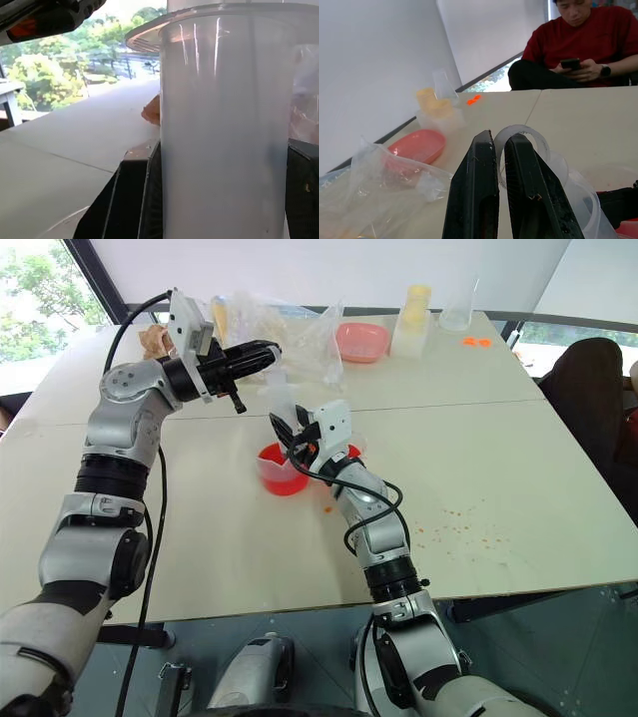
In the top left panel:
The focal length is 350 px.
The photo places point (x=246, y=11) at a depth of 3 inches.
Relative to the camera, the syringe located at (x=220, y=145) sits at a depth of 3 inches.
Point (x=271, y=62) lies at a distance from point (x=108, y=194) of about 2 inches.
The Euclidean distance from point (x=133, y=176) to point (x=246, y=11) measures 2 inches.
